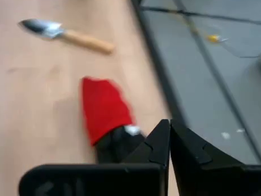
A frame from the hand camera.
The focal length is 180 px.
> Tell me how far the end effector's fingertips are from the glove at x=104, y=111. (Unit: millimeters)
157
